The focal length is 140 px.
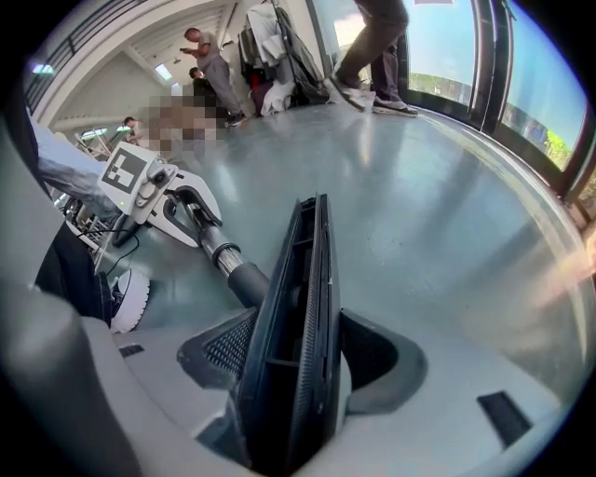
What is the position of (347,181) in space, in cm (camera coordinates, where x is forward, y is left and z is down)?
(27.5, -10.8, -12.4)

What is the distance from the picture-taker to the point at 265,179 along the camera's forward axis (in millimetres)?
351

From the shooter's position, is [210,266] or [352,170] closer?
[210,266]

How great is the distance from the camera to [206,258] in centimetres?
23.9

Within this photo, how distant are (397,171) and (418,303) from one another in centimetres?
28.1

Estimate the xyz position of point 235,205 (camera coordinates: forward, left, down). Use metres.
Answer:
(0.315, 0.146, -0.082)

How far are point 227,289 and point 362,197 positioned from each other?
10.96 inches

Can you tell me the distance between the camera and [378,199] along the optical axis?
0.229 metres

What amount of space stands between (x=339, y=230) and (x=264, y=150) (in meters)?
0.484

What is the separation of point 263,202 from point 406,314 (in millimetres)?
308

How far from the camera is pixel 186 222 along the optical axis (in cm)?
31.8

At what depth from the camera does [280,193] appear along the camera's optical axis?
299mm

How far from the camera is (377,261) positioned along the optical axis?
6.73 inches

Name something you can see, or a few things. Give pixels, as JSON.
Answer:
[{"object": "flat black plastic nozzle", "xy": [301, 298]}]

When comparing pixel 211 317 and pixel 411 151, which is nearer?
pixel 211 317

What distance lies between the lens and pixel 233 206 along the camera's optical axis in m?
0.314

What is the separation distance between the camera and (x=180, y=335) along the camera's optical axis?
0.533ft
